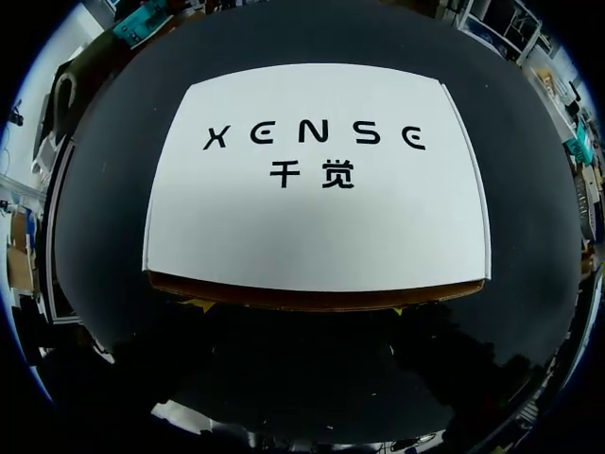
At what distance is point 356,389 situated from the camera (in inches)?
3.88

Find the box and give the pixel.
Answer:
[318,188]

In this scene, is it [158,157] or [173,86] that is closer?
[158,157]

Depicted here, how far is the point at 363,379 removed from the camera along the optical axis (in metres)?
0.099

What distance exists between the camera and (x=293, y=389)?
0.102 meters

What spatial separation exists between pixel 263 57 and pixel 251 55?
0.061 ft

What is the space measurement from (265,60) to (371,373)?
293mm

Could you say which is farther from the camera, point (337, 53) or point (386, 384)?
point (337, 53)

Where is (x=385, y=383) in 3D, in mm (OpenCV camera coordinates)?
(57, 113, 97)

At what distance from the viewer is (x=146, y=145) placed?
15.4cm

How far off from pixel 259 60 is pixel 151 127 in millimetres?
142

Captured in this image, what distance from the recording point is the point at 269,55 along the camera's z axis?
0.160 metres

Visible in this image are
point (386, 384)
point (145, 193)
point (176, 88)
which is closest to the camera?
point (386, 384)

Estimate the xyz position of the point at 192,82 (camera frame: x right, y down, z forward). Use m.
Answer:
(-0.132, -0.165, 0.165)

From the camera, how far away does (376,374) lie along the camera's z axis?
99 mm

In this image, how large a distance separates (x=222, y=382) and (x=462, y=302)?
7.39 inches

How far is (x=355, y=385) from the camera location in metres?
0.099

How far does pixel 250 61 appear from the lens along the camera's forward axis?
0.160 meters
